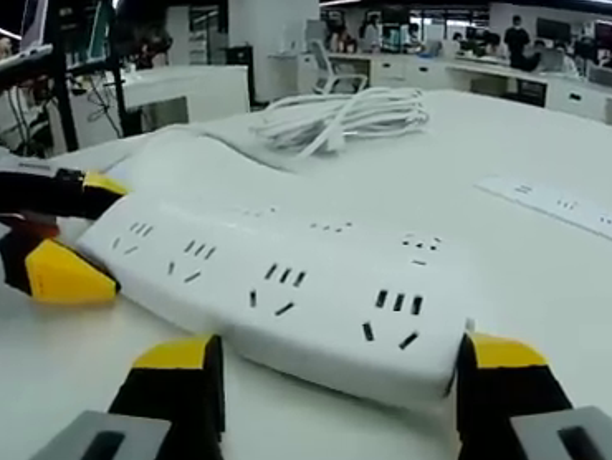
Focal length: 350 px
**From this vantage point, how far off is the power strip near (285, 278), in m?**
Approximately 0.145 m.

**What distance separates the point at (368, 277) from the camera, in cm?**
Its depth is about 13.9 cm.

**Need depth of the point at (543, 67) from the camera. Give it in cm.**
217.6 cm, roughly.

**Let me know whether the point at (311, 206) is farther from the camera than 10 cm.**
Yep.

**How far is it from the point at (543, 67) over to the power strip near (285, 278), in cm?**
~313.1 cm

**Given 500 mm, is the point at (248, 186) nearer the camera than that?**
Yep.

